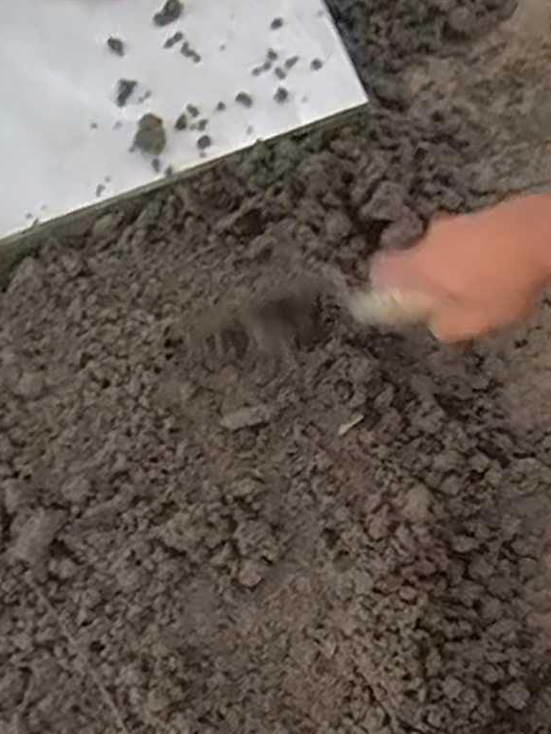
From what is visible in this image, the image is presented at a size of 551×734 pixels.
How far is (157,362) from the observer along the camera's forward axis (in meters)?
0.589

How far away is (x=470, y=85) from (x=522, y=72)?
0.050 m

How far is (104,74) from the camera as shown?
668mm

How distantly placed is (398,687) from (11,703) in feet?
0.920

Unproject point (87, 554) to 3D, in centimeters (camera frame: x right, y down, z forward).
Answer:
(-14.3, 14.7, 53.5)

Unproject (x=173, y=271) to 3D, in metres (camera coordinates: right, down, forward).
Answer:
(-0.085, -0.075, 0.630)

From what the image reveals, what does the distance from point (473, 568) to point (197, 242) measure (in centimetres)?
35.8

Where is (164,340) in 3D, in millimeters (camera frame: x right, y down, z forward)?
(-89, -16, 596)

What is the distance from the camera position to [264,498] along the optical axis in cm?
54.2

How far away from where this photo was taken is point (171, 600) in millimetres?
512

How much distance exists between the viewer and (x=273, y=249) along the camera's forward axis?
0.623m

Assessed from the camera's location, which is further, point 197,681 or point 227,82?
point 227,82

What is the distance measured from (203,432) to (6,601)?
0.651ft

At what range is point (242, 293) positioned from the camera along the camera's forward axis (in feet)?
2.006

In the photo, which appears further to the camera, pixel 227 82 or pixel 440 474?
pixel 227 82

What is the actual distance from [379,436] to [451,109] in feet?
1.078

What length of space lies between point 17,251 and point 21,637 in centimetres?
32.1

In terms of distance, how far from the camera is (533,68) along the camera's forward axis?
27.47 inches

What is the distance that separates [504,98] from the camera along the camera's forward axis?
2.251 ft

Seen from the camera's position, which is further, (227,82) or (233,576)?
(227,82)

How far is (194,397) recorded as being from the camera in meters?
0.577
